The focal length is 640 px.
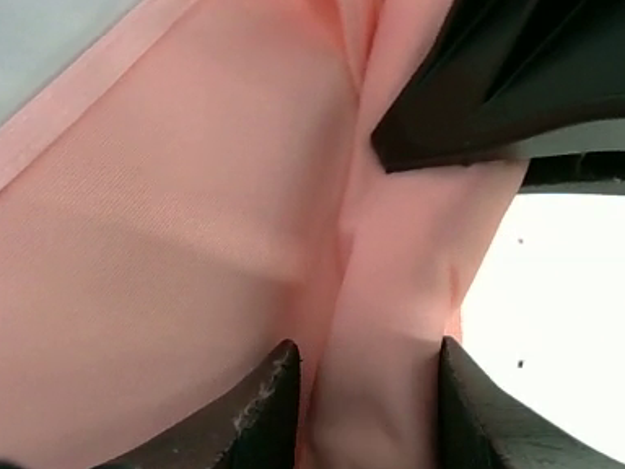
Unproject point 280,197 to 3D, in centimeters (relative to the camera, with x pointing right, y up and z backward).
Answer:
(-0.8, 0.9, -16.0)

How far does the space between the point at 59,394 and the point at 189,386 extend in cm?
2.7

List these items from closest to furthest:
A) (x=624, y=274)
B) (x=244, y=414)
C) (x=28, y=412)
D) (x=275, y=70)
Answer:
1. (x=244, y=414)
2. (x=28, y=412)
3. (x=275, y=70)
4. (x=624, y=274)

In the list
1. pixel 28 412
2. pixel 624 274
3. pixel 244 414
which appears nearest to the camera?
pixel 244 414

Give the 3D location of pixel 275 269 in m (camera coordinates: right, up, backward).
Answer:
(-0.009, -0.009, -0.157)

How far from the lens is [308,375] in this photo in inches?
6.08

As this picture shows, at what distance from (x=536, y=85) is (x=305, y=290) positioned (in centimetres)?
7.3

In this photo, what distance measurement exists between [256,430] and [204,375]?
0.168 feet

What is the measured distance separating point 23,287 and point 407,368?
0.08 metres

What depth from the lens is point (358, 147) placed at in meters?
0.16

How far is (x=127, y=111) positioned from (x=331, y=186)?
0.172ft

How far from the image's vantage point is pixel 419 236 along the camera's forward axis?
13.9 centimetres

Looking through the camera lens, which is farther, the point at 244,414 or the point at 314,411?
the point at 314,411

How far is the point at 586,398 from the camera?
0.20 meters

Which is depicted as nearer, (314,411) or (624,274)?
(314,411)

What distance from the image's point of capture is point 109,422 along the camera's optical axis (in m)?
0.13

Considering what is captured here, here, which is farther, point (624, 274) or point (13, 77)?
point (624, 274)

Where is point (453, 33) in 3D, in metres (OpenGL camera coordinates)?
(0.031, 0.044, -0.139)

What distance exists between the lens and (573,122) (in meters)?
0.11

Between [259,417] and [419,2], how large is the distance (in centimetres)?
10.7

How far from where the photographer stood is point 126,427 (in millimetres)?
135

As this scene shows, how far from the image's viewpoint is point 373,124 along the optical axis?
0.16 m

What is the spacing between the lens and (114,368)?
0.445ft
